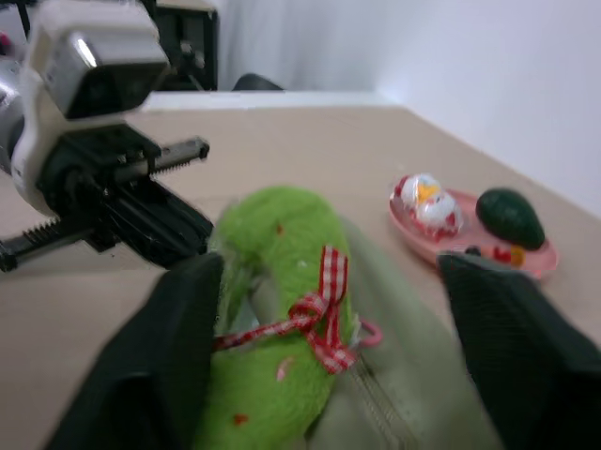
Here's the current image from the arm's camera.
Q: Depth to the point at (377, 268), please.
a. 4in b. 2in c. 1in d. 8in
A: d.
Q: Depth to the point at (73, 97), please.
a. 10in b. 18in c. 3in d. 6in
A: d.
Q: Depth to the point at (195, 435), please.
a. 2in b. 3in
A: b.
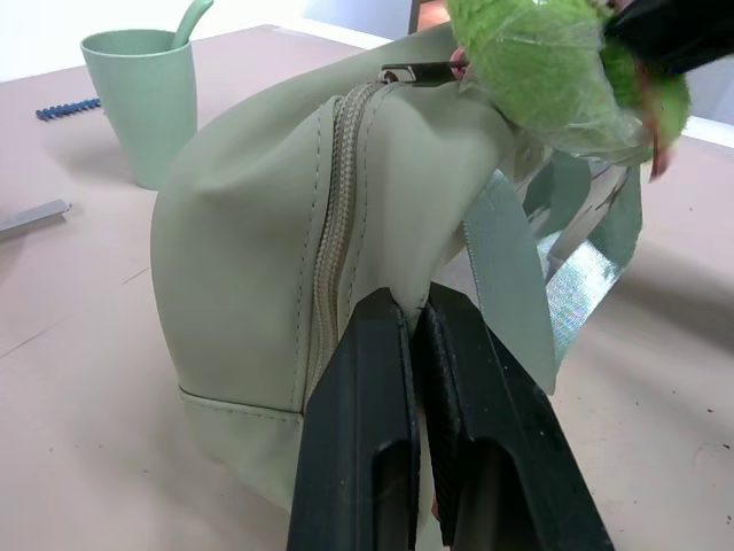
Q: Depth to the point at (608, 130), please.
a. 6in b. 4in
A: b.
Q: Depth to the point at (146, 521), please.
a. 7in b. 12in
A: a.
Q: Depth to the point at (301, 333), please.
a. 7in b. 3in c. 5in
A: c.
